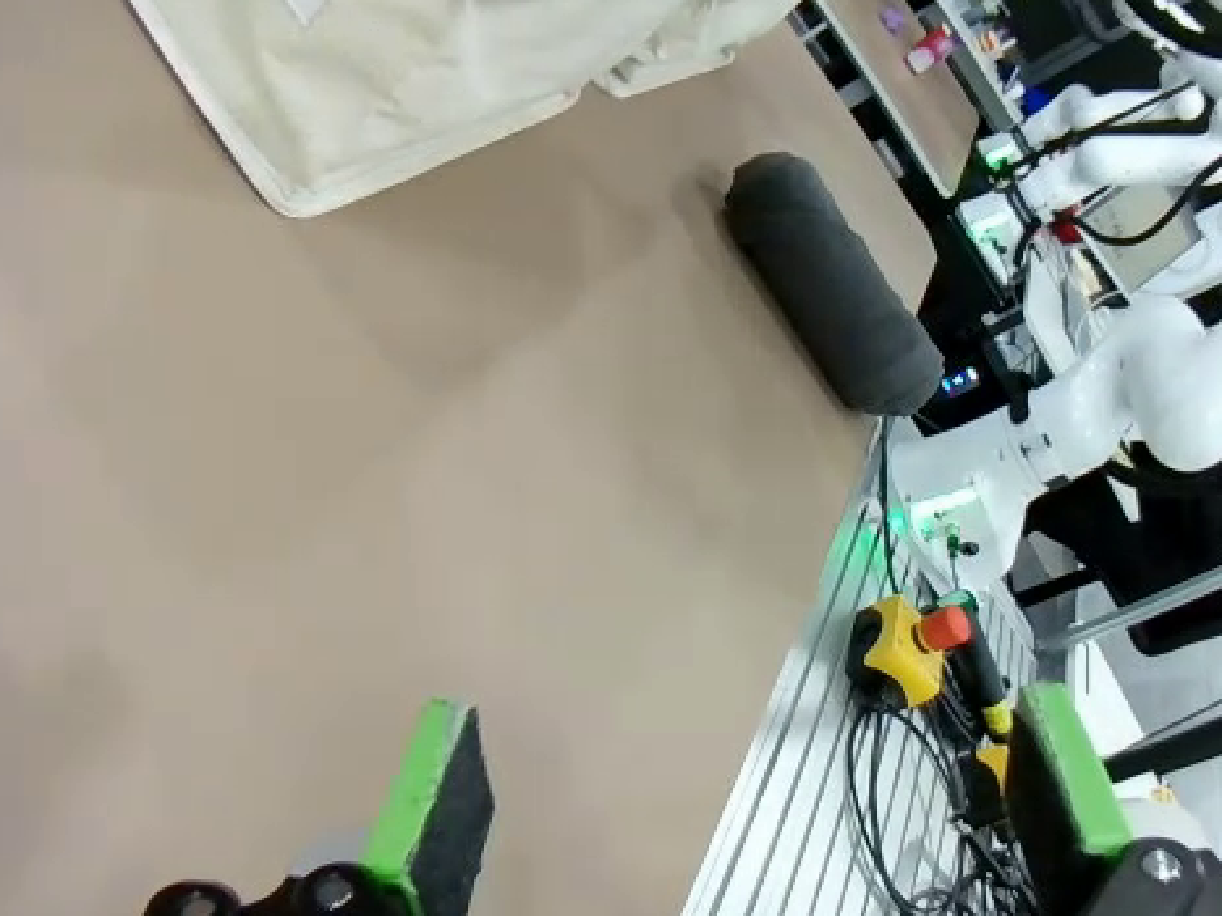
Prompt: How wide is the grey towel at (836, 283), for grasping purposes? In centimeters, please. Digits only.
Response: 7.9

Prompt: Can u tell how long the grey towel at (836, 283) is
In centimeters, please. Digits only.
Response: 21.8

